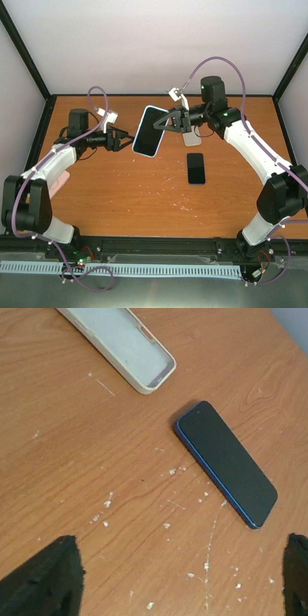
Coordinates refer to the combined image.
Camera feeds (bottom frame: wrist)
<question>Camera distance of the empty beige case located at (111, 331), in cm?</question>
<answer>Around 38.9 centimetres.</answer>
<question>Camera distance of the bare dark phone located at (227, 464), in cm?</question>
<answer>Around 39.3 centimetres.</answer>
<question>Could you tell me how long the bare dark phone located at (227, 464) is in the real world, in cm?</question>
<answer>Best guess, 14.7 centimetres.</answer>
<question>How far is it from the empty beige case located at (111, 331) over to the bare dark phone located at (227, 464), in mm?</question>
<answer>193 millimetres</answer>
